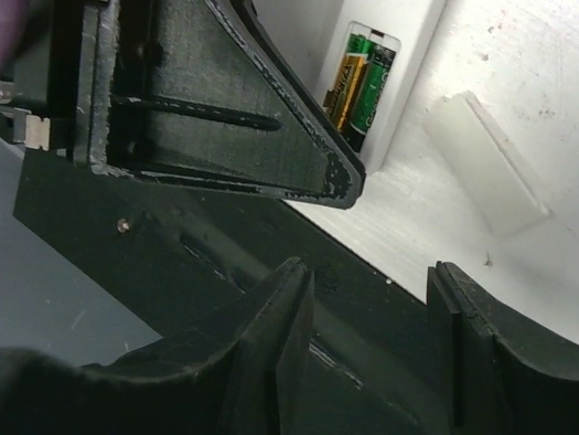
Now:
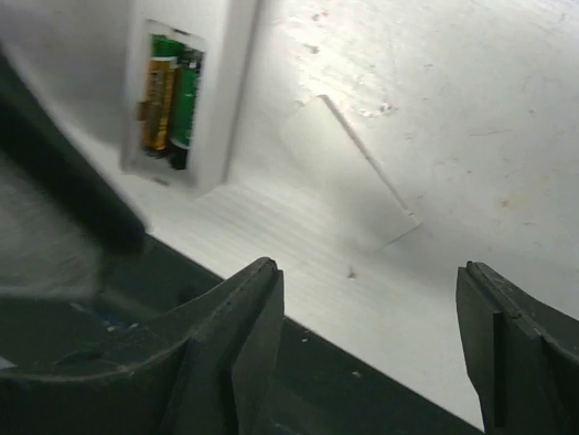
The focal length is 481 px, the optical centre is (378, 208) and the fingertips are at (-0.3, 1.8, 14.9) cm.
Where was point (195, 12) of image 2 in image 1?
[395, 18]
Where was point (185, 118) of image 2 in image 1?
[367, 107]
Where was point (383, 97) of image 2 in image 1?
[542, 102]
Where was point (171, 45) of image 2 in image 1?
[366, 44]
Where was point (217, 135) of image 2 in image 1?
[390, 125]
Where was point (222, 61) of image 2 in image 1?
[409, 60]
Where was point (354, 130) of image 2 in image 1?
[502, 130]
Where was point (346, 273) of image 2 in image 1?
[478, 259]
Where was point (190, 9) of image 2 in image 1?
[391, 15]
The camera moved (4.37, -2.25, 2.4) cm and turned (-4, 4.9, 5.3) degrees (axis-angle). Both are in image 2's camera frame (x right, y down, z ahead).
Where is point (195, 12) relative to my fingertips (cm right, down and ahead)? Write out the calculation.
Match in image 1: (395, 18)
Lens distortion: small
Without the rotation = (395, 18) rotated by (4, -4.9, -5.3) degrees = (334, -21)
Disparity in x = 334 - 195 = 139 px
Pixels from centre = 334 - 378 = -44 px
Depth = (focal length · move right - pixels from centre · move ahead) / disparity = (481 · 4.37 - (-44) · 2.4) / 139 = (2101.97 - (-105.6)) / 139 = 2207.57 / 139 = 15.9 cm
Right of the camera = (x - centre x) · depth / focal length = (195 - 378) · 15.9 / 481 = -6.0 cm
Down from the camera = (y - centre y) · depth / focal length = (12 - 208) · 15.9 / 481 = -6.5 cm
From the fingertips = (right, down, depth) - fingertips = (-6.0, -6.5, 15.9) - (-0.3, 1.8, 14.9) = (-5.7, -8.3, 1.0) cm
Between the fingers? no
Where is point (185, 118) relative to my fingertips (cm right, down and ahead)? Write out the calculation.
Match in image 1: (367, 107)
Lens distortion: small
Without the rotation = (367, 107) rotated by (4, -4.9, -5.3) degrees = (314, 74)
Disparity in x = 314 - 185 = 129 px
Pixels from centre = 314 - 378 = -64 px
Depth = (focal length · move right - pixels from centre · move ahead) / disparity = (481 · 4.37 - (-64) · 2.4) / 129 = (2101.97 - (-153.6)) / 129 = 2255.57 / 129 = 17.5 cm
Right of the camera = (x - centre x) · depth / focal length = (185 - 378) · 17.5 / 481 = -7.0 cm
Down from the camera = (y - centre y) · depth / focal length = (118 - 208) · 17.5 / 481 = -3.3 cm
From the fingertips = (right, down, depth) - fingertips = (-7.0, -3.3, 17.5) - (-0.3, 1.8, 14.9) = (-6.7, -5.1, 2.6) cm
Between the fingers? no
